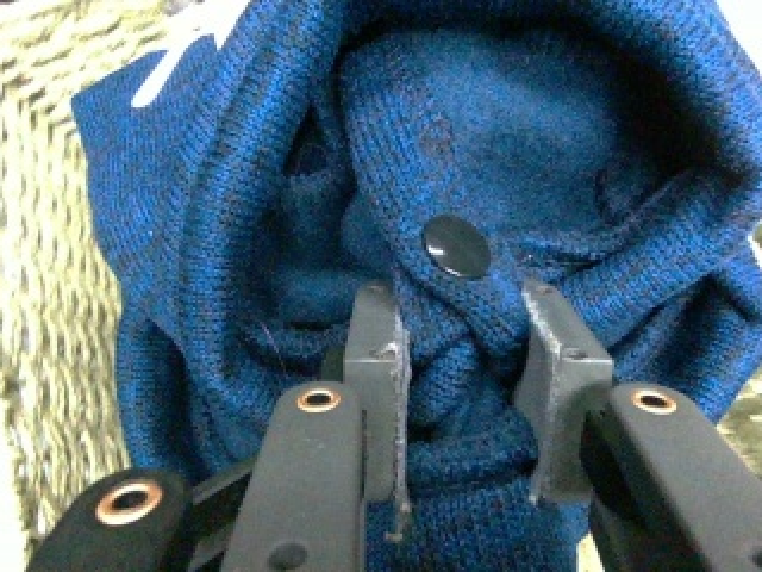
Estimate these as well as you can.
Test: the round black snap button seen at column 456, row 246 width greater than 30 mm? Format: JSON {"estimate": false}
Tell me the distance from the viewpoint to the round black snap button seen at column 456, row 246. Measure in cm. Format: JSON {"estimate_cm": 9.2}
